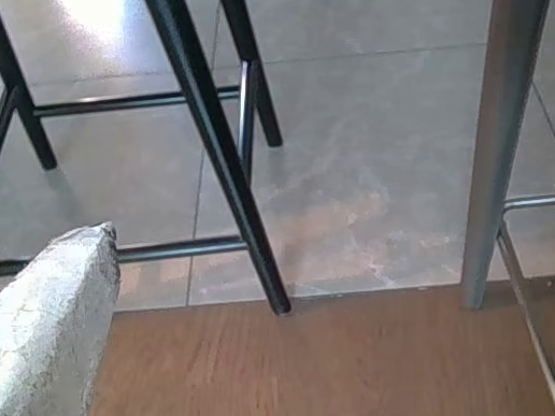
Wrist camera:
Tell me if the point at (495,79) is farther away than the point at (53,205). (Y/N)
N.
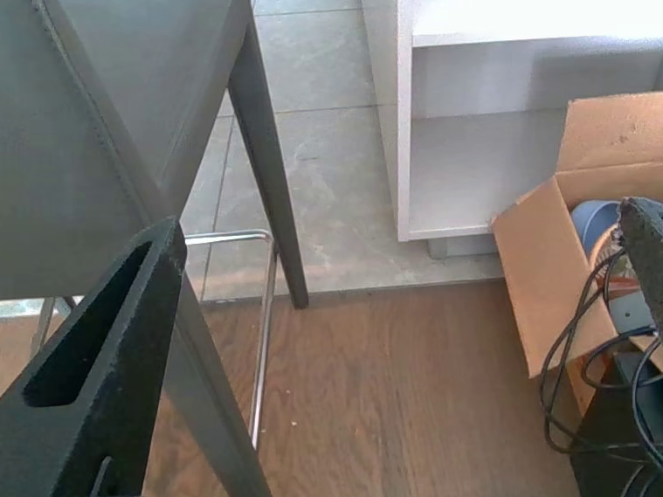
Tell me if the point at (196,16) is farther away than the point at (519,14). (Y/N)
N.
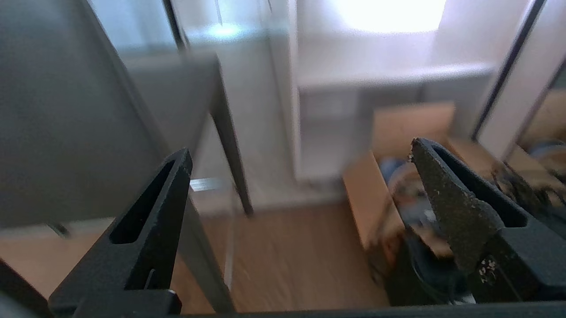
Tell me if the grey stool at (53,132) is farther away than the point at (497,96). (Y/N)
N.
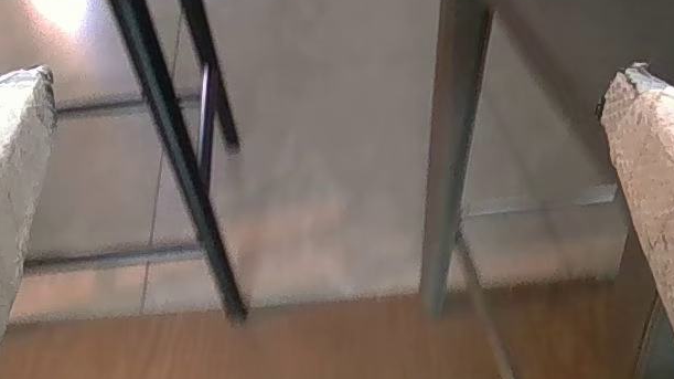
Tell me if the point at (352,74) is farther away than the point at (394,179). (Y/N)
Y.
